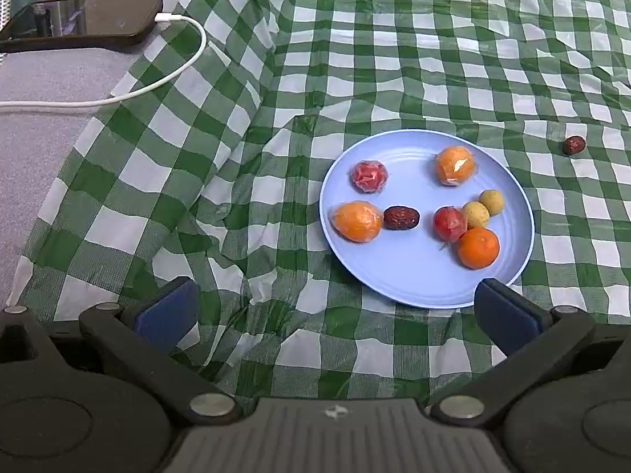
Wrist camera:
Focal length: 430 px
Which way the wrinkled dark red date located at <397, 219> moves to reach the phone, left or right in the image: left.
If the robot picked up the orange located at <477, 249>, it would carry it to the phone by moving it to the left in the frame.
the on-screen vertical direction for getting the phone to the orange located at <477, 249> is down
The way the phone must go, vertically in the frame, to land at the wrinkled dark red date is down.
